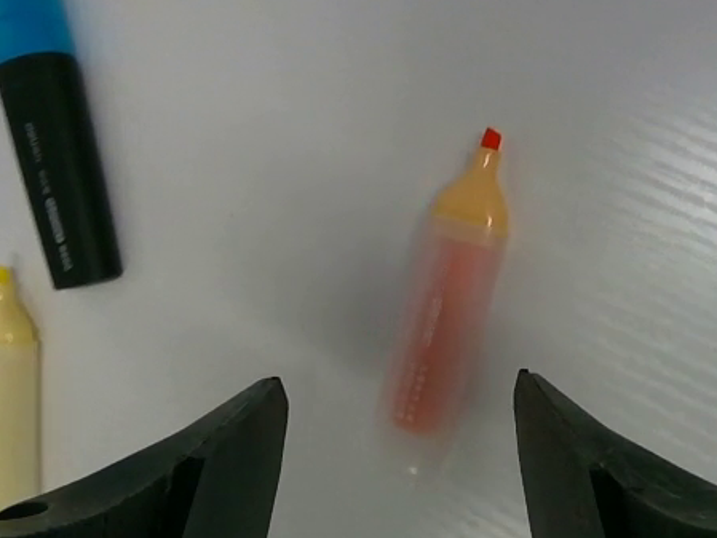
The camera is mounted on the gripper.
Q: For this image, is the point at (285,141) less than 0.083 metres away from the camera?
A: No
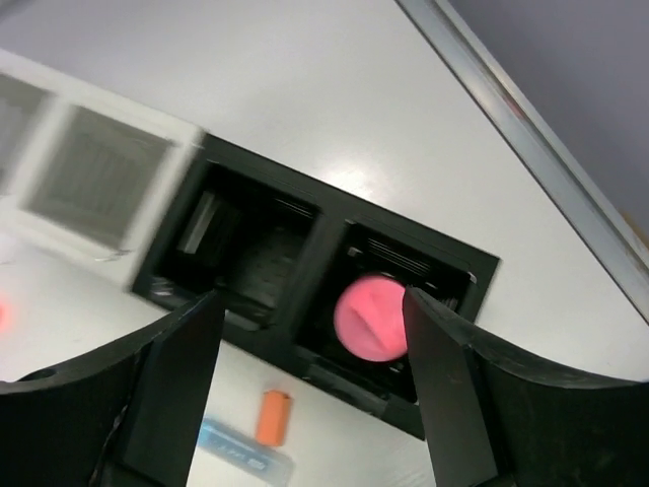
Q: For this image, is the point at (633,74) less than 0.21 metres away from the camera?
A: No
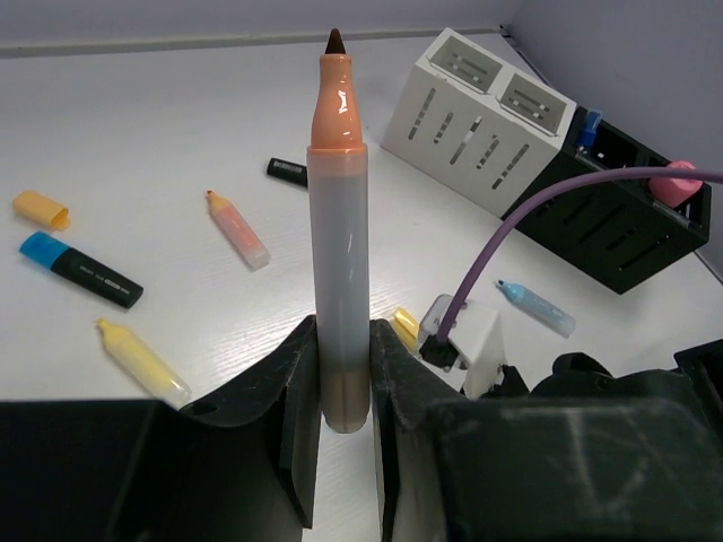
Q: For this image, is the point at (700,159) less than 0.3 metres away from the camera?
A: No
